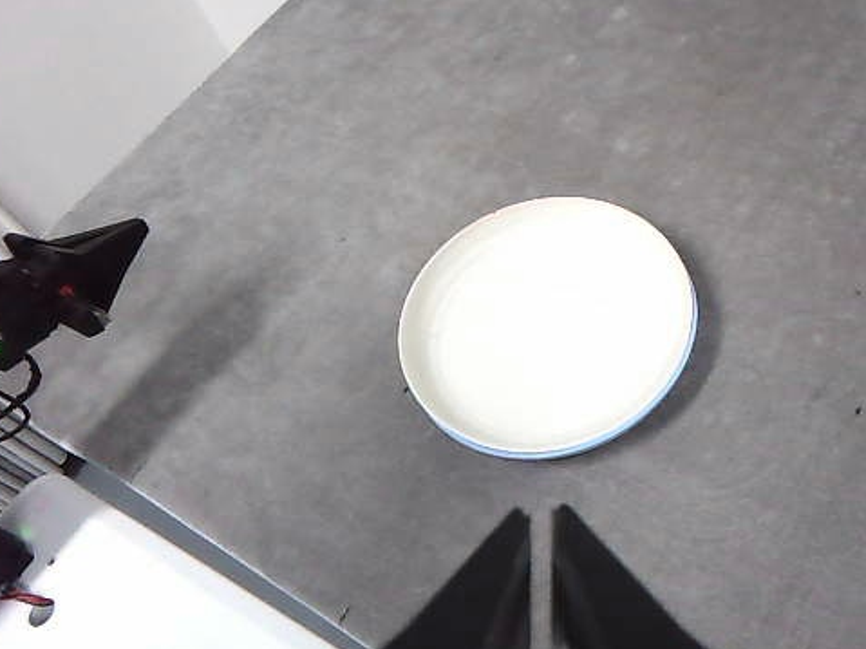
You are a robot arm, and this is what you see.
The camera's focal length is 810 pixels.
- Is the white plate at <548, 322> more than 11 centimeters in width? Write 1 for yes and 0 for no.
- 1
